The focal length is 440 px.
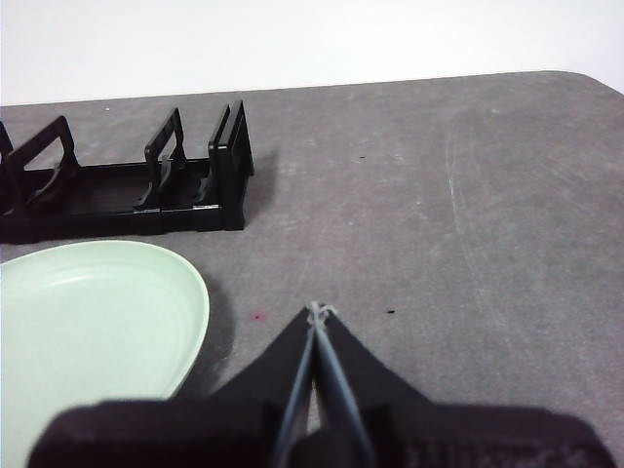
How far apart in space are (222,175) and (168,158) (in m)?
0.099

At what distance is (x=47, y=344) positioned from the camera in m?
0.282

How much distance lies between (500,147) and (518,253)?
0.642 feet

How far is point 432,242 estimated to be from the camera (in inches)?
13.82

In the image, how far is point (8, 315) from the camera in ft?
1.013

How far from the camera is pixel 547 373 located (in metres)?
0.244

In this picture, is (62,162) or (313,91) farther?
(313,91)

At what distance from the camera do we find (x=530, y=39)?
683 mm

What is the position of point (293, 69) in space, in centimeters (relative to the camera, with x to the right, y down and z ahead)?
(-4.2, -26.2, 70.8)

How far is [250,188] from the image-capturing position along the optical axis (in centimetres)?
44.6

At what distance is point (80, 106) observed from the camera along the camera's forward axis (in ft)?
2.310

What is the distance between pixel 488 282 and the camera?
1.011 ft

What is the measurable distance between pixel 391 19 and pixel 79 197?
0.507m

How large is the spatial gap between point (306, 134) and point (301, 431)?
1.589 ft

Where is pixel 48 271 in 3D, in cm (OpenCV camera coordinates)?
(-20.7, 3.0, 33.7)

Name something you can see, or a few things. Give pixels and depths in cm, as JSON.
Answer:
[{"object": "green plate", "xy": [92, 332], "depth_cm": 29.0}]

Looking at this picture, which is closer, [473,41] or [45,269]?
[45,269]

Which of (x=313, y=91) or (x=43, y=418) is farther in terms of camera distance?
(x=313, y=91)
